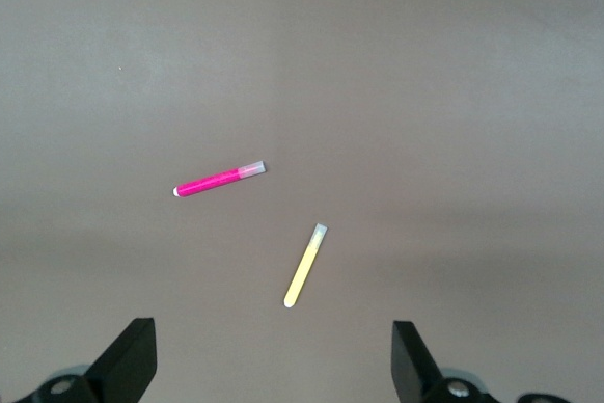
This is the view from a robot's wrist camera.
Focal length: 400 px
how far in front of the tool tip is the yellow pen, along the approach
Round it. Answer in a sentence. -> The fingertips would draw level with the yellow pen after a forward move of 41cm.
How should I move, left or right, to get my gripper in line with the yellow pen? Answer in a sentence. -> From the hand's current position, the yellow pen is to the right.
